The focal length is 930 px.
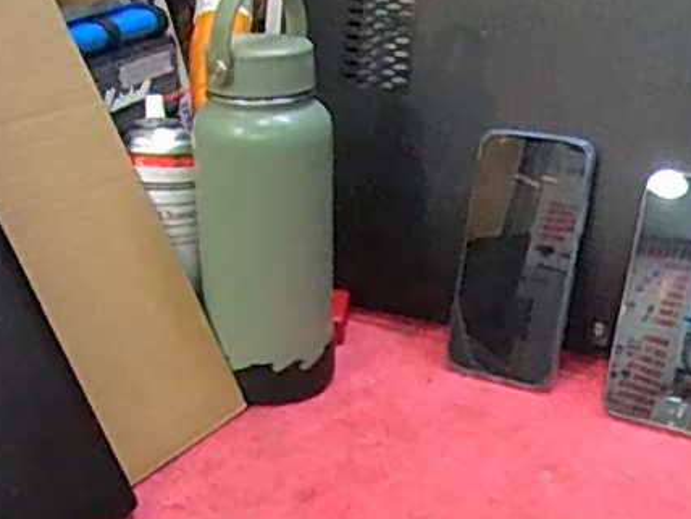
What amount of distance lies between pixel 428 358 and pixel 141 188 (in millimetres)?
238

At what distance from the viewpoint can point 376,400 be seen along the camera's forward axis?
624 millimetres

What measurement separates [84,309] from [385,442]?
7.83 inches

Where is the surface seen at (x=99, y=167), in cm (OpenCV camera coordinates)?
(-15.2, -5.7, 57.2)

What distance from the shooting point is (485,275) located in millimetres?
638

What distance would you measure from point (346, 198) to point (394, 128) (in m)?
0.065

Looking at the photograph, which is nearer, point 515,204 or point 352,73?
point 515,204

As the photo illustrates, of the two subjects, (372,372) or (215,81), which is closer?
(215,81)

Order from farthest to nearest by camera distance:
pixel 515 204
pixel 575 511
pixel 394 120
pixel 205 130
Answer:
pixel 394 120 > pixel 515 204 > pixel 205 130 > pixel 575 511

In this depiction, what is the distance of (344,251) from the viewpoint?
726 mm

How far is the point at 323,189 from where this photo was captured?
0.597 m

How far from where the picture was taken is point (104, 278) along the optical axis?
0.554 m

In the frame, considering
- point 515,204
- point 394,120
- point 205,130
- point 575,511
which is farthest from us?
point 394,120

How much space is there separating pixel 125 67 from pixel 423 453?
13.12 inches

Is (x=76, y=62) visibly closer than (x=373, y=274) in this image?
Yes

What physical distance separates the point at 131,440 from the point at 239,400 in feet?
0.262

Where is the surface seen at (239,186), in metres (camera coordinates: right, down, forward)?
(-0.066, -0.045, 0.581)

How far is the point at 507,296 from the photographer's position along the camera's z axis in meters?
0.635

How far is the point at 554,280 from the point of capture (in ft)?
2.060

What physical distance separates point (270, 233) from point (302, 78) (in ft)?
0.328

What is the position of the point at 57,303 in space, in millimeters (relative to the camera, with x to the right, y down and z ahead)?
(-164, 25, 525)

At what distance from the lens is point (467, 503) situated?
0.509 metres

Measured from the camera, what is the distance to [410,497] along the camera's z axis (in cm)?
51.7
